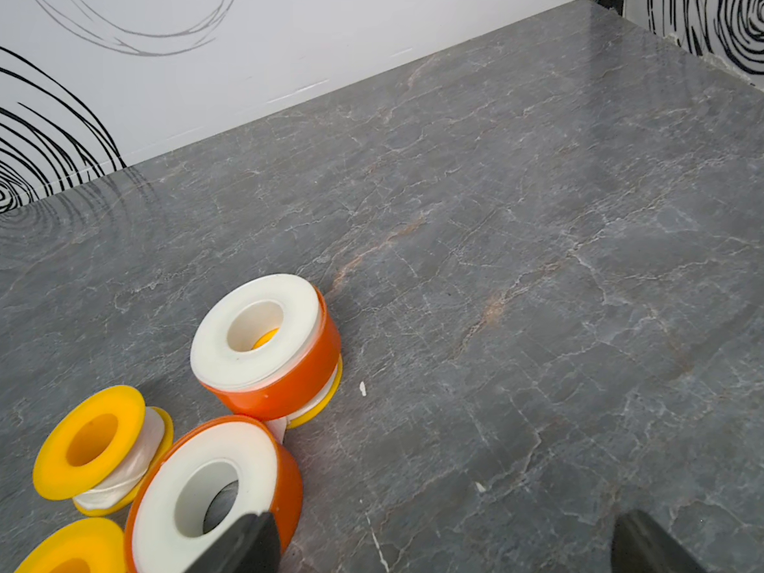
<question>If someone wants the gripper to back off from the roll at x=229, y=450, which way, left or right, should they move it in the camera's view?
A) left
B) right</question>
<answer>B</answer>
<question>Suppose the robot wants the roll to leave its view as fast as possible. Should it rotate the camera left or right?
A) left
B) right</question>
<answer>B</answer>
